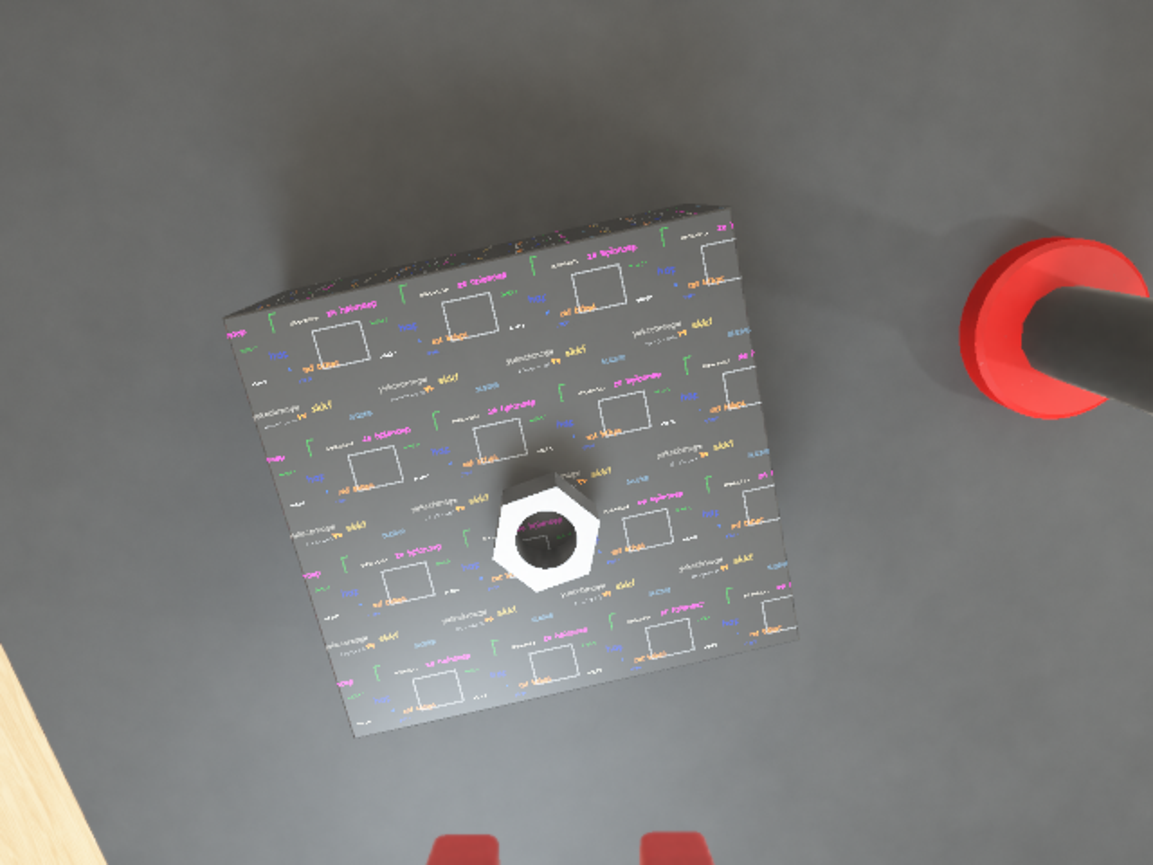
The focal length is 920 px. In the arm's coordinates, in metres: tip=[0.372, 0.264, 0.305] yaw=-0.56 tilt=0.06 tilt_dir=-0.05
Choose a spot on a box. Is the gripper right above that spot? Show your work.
Box: at (503, 406)
Where the gripper would land: (534, 418)
Error right in the picture ≈ -0.012 m
Error up in the picture ≈ 0.006 m
Picture right, in the arm's axes = (cos(yaw), sin(yaw)) = (cos(-0.56), sin(-0.56)) = (0.847, -0.531)
Picture up, in the arm's axes = (-sin(yaw), cos(yaw)) = (0.531, 0.847)
Move = error right × picture right + error up × picture up = -0.012 × (0.847, -0.531) + 0.006 × (0.531, 0.847) = (-0.007, 0.011) m
Goal = tip + move = (0.372, 0.264) + (-0.007, 0.011) = (0.365, 0.275) m
Length of the move = √((-0.007)² + 0.011²) = 0.013 m
Lined up (within 0.02 m)? 0.013 < 0.02, so yes
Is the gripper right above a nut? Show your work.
Nut: at (553, 559)
Where the gripper would land: (534, 418)
Error right in the picture ≈ 0.007 m
Error up in the picture ≈ -0.056 m
Picture right, in the arm's axes = (cos(yaw), sin(yaw)) = (cos(-0.56), sin(-0.56)) = (0.847, -0.531)
Picture up, in the arm's axes = (-sin(yaw), cos(yaw)) = (0.531, 0.847)
Move = error right × picture right + error up × picture up = 0.007 × (0.847, -0.531) + (-0.056) × (0.531, 0.847) = (-0.024, -0.051) m
Goal = tip + move = (0.372, 0.264) + (-0.024, -0.051) = (0.348, 0.213) m
Length of the move = √((-0.024)² + (-0.051)²) = 0.056 m
Lined up (within 0.02 m)? 0.056 ≥ 0.02, so no
